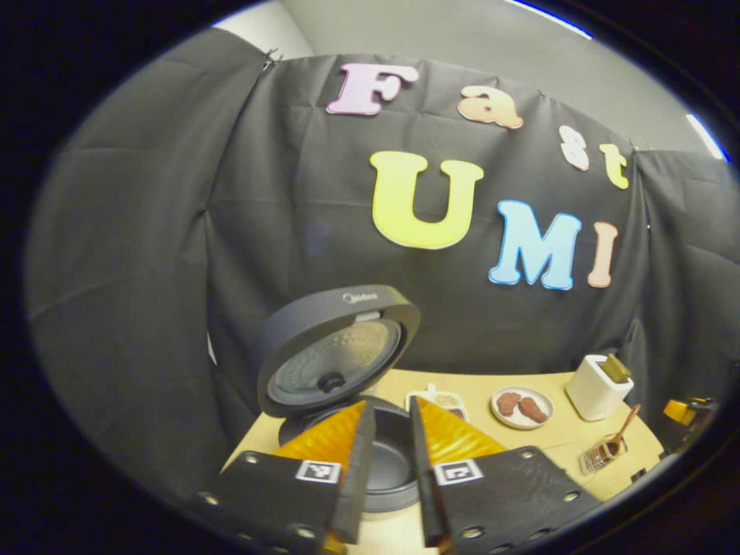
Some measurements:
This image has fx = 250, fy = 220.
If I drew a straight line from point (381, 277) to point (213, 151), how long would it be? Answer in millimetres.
872 millimeters.
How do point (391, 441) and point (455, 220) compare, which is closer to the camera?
Point (391, 441).
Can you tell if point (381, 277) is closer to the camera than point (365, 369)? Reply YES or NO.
NO.
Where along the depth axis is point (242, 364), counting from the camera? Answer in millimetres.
955 millimeters.
